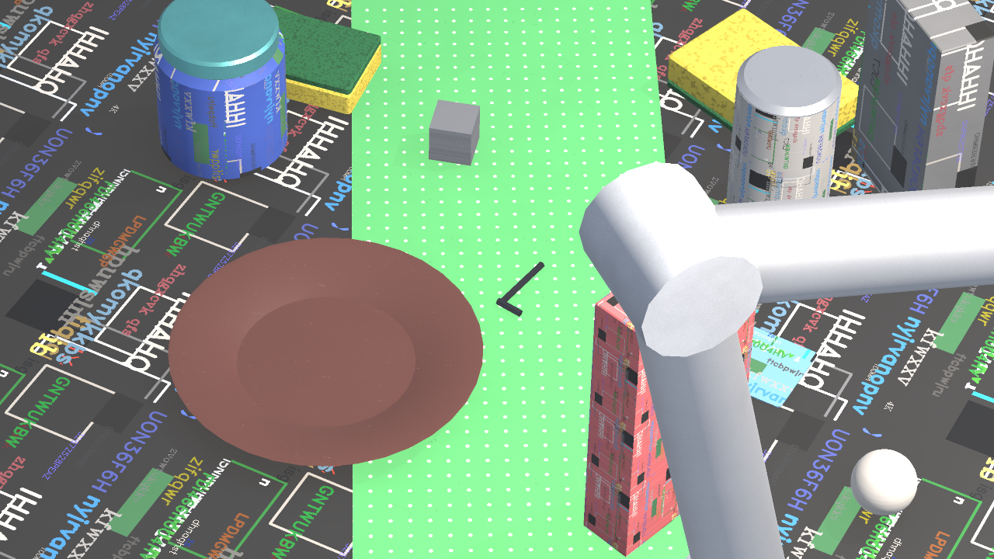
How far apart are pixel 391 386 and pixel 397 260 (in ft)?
0.33

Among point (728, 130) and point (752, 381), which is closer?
point (752, 381)

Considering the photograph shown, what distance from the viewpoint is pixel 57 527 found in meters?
2.14

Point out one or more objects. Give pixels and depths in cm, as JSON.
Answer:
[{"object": "ball", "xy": [884, 482], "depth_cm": 213.4}, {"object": "sponge", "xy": [327, 61], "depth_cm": 240.1}]

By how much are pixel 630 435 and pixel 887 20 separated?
37.0cm

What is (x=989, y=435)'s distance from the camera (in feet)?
7.25

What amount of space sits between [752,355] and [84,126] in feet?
1.57

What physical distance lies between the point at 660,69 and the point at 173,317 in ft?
1.30

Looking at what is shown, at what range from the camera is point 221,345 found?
88.15 inches

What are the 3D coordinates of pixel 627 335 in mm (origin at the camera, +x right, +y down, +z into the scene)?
(73, 31, 2007)

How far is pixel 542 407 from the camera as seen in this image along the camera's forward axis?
2.22 meters

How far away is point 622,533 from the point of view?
2123 millimetres

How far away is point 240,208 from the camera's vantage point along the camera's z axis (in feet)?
7.67

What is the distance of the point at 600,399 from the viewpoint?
6.768ft

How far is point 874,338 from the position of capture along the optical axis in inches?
89.18

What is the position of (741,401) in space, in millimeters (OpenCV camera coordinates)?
(122, 61, 1802)

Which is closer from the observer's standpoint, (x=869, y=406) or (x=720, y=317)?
(x=720, y=317)

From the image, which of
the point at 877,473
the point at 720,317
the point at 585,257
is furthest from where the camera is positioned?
the point at 585,257
